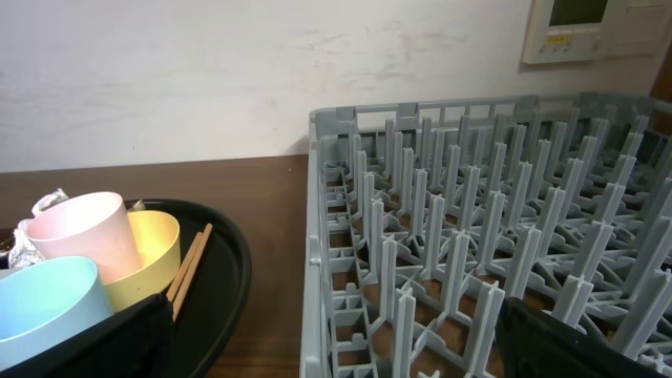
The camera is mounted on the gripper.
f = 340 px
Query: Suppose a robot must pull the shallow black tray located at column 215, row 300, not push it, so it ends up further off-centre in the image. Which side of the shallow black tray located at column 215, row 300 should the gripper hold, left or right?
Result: left
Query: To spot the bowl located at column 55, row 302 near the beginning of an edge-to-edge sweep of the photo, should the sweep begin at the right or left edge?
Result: left
